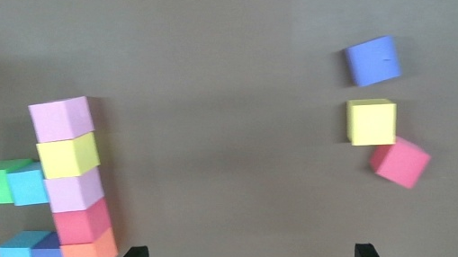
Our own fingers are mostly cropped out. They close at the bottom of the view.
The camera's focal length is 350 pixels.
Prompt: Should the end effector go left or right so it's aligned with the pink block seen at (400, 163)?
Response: right

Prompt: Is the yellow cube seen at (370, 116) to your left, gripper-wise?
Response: No.

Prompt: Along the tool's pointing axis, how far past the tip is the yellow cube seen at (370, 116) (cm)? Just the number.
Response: 35.8

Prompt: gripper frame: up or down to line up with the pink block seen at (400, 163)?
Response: down

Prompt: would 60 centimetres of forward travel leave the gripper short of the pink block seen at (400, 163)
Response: No.

